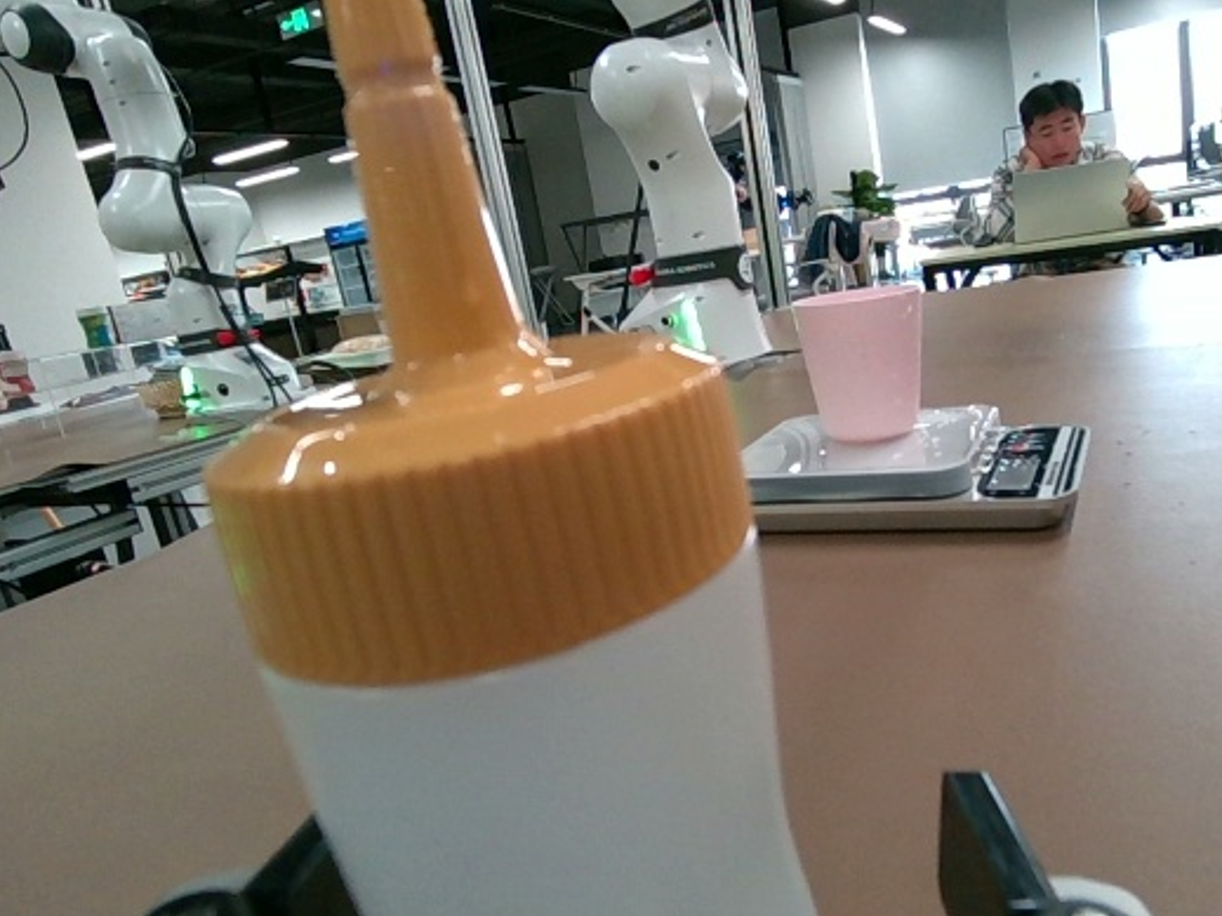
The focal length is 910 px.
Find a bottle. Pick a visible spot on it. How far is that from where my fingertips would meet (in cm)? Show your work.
Where the fingertips would meet: pixel (680, 788), depth: about 16.4 cm
Bottle: pixel (535, 662), depth: about 7.7 cm
Forward = object depth - fingertip depth = 7.7 - 16.4 = -8.7 cm
Right of the fingertips: about -0.6 cm
Down from the fingertips: about -4.2 cm
Distance = sqrt(forward^2 + right^2 + down^2) = sqrt((-8.7)^2 + (-0.6)^2 + (-4.2)^2) = 9.7 cm
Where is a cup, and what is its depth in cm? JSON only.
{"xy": [855, 359], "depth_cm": 51.0}
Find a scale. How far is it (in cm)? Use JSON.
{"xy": [926, 472], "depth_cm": 46.9}
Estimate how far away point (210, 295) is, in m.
1.540
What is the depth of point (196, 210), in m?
1.521
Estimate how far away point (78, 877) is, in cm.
29.6
